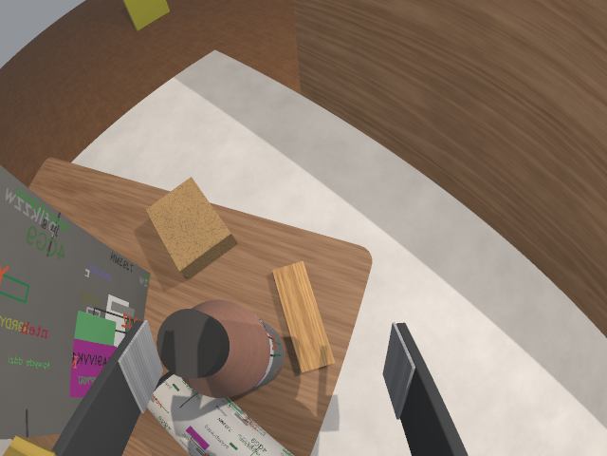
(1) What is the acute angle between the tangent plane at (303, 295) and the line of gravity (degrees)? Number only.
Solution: 90
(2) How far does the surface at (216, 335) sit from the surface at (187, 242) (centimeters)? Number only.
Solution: 15
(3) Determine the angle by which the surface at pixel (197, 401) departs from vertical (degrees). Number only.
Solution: 54
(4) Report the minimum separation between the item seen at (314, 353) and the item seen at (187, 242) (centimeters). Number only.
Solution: 4
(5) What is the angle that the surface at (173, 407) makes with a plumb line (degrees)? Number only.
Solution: 89
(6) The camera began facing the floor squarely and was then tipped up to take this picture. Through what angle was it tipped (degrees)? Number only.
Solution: 24
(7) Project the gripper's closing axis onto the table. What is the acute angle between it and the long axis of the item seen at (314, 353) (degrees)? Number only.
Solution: 74
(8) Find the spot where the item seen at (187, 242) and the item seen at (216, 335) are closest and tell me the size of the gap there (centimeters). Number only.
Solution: 6
